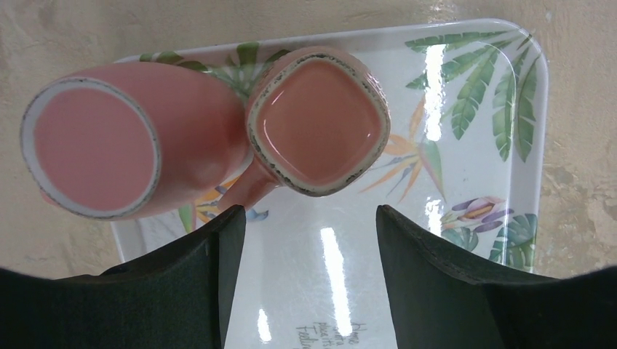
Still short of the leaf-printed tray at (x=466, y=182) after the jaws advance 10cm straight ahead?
nope
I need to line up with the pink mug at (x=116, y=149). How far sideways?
left by 7.5cm
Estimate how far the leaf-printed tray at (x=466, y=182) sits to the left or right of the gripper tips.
right by 11.4cm
